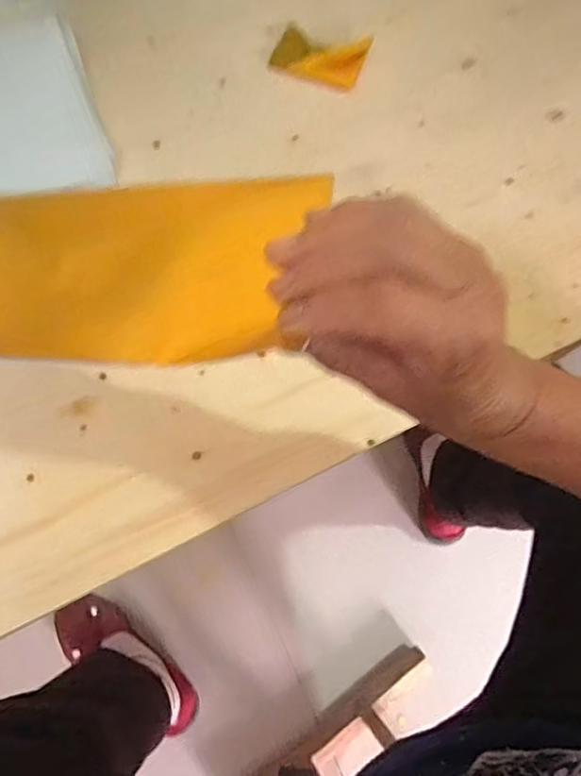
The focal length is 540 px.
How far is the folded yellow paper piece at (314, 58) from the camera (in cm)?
59.9
